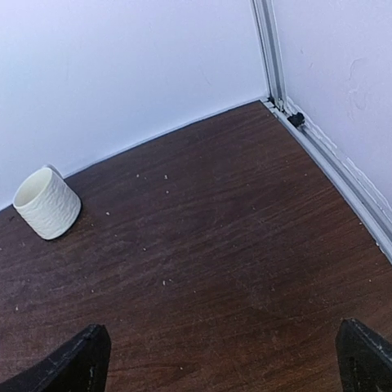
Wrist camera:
What's the approach-axis offset to the cream cup seen at (45, 202) from the fingertips? Use a full sentence.
Depth-wise, along the approach, the cream cup seen at (45, 202) lies in front of the fingers by 274 millimeters.
How far laterally do the gripper fingers have to travel to be aligned with the cream cup seen at (45, 202)? Use a full sentence.
The left-right offset of the cream cup seen at (45, 202) with respect to the end effector is 273 millimeters left.
